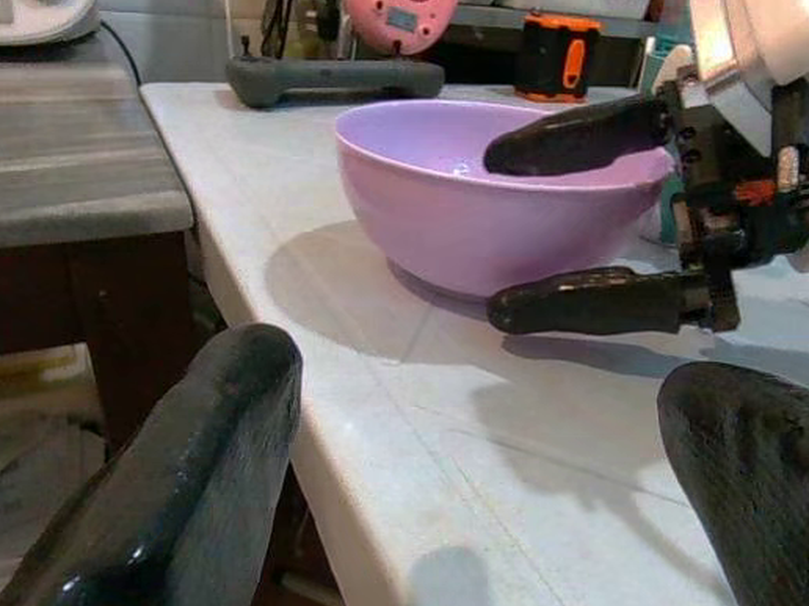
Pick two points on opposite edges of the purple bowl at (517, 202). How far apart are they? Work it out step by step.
Physical span: about 11.7 cm
Edges: (344, 186), (640, 215)
Span in pixels = sqrt((640 - 344)^2 + (215 - 186)^2) = 297 px
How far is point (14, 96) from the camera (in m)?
0.497
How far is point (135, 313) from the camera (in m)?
0.377
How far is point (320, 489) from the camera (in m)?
0.201
